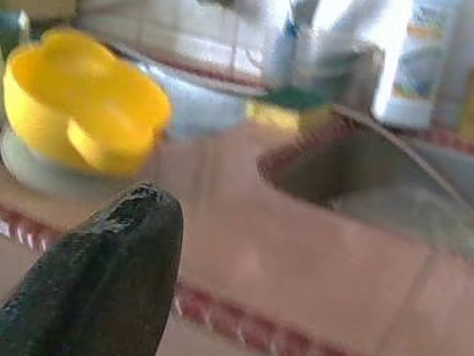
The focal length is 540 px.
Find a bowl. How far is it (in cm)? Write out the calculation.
Position in the image: (70, 119)
Endpoints: (9, 60), (149, 152)
Size in the image = sqrt((149 - 9)**2 + (152 - 60)**2) = 168 px
True size ~ 10.9 cm
Depth = focal length * true size / size in the image = 540 * 10.9 / 168 = 35.0 cm
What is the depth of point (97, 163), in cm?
32.7
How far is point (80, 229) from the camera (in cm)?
7.8
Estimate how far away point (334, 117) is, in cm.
67.4
